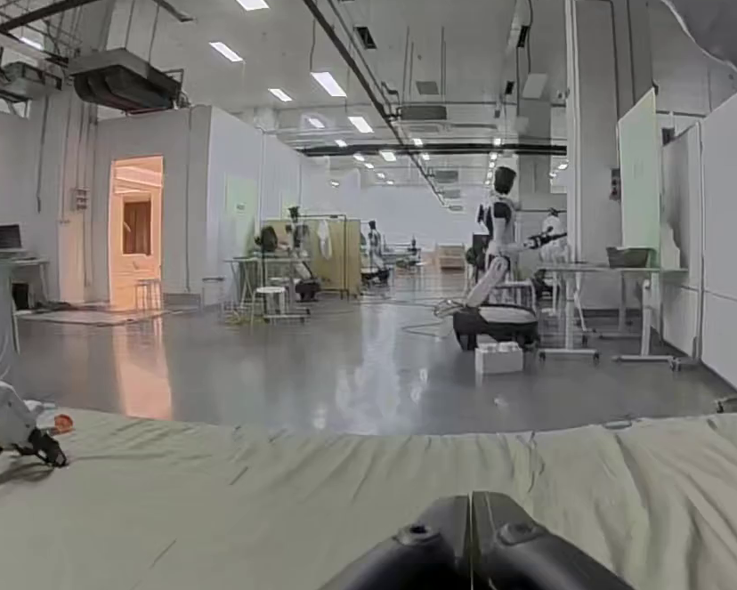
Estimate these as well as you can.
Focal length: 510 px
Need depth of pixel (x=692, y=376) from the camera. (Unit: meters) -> 2.842 m.
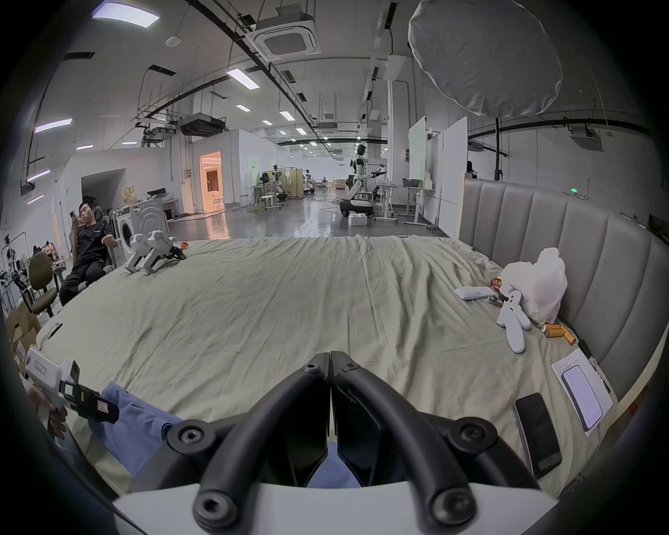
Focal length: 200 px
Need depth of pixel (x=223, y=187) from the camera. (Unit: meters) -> 5.976 m.
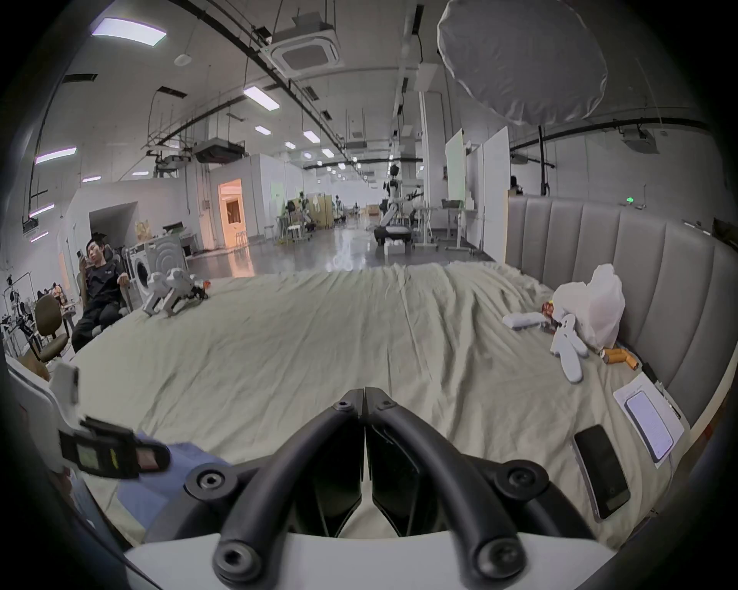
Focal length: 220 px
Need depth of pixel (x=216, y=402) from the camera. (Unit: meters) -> 0.307 m.
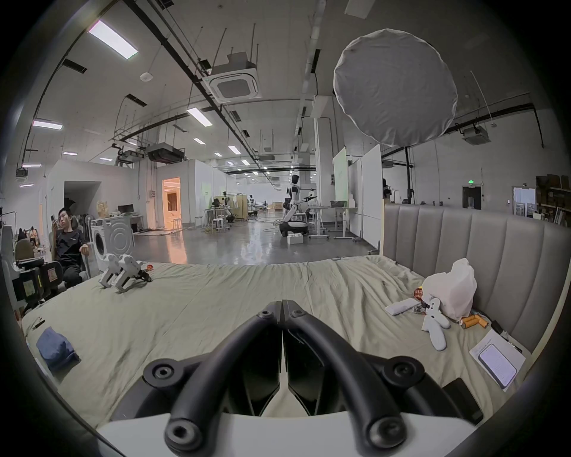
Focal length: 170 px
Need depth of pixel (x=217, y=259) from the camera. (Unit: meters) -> 2.772 m.
